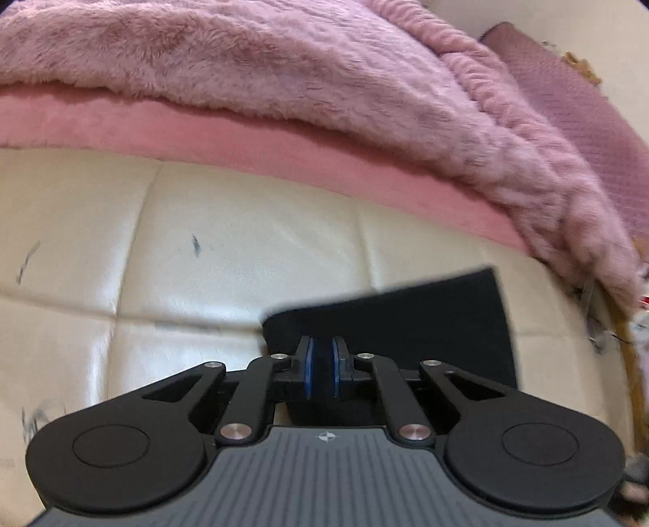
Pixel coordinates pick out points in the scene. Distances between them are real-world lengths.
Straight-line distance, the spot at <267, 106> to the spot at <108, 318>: 23.6 centimetres.
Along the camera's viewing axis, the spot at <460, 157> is 36.3 centimetres out.
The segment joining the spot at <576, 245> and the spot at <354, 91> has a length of 43.1 centimetres.
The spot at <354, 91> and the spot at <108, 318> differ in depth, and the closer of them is the spot at <108, 318>.
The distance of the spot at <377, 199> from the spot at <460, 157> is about 14.7 centimetres.
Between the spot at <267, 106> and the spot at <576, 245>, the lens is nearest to the spot at <267, 106>.
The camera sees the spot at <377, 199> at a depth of 32.6 centimetres.
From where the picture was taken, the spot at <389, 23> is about 93.5 centimetres away.
